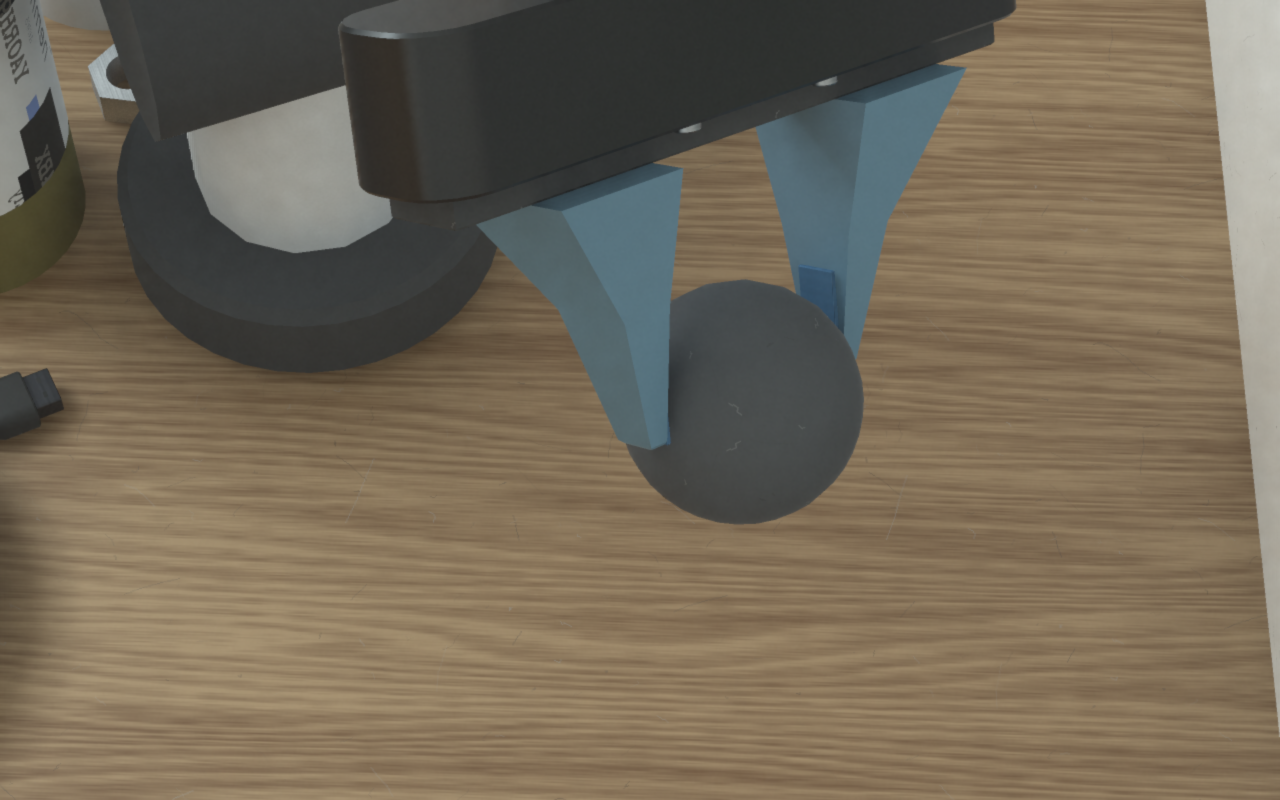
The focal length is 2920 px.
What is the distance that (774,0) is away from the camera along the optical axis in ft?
1.621

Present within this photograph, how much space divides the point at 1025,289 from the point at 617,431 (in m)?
0.504

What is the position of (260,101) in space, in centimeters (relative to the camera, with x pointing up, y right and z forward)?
(8.9, -11.3, 87.0)

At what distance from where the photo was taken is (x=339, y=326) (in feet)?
3.108

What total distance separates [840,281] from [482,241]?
1.477ft

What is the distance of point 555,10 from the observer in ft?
1.508

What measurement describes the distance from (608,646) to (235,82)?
21.2cm

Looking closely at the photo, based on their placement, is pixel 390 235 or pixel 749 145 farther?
pixel 749 145

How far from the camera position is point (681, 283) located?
3.262 feet

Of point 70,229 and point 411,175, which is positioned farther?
point 70,229

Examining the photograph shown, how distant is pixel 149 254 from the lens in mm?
958

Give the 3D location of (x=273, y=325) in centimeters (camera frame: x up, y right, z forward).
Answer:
(2.4, -11.9, 94.5)

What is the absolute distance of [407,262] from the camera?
37.58 inches

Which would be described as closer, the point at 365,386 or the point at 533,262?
the point at 533,262

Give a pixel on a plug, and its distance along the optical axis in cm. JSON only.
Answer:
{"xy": [26, 402], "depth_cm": 95.1}

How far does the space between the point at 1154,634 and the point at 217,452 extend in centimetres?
30.7

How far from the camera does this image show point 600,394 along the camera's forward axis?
50.8 cm

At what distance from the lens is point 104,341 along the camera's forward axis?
0.978 m
